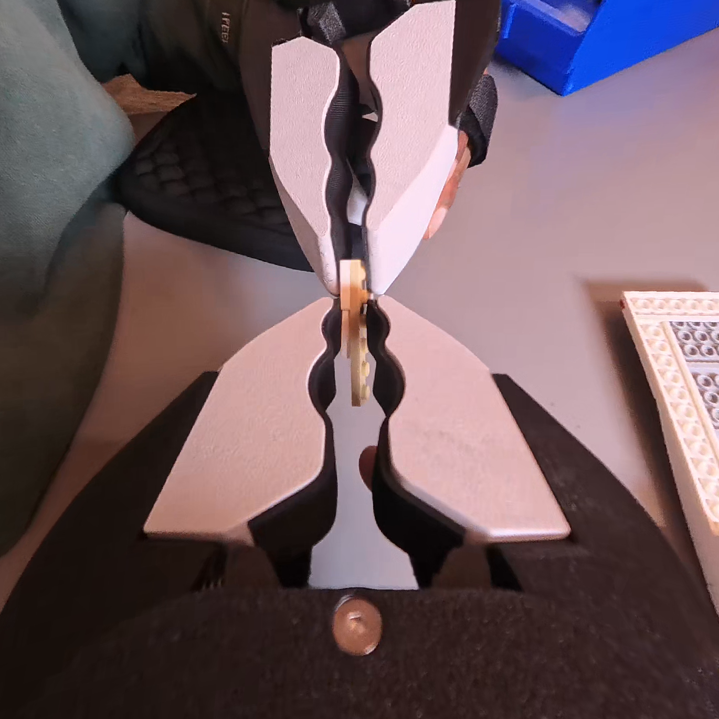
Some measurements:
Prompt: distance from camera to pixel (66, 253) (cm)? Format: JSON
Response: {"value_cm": 21.4}

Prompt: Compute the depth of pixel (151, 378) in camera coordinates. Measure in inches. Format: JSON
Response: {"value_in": 8.3}

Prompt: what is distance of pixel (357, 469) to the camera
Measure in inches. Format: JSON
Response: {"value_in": 7.5}

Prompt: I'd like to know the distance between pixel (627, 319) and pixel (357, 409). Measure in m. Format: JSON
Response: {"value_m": 0.143}

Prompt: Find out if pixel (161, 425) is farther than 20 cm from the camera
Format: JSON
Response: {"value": false}

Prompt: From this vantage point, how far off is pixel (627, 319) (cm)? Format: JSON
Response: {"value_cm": 21.2}

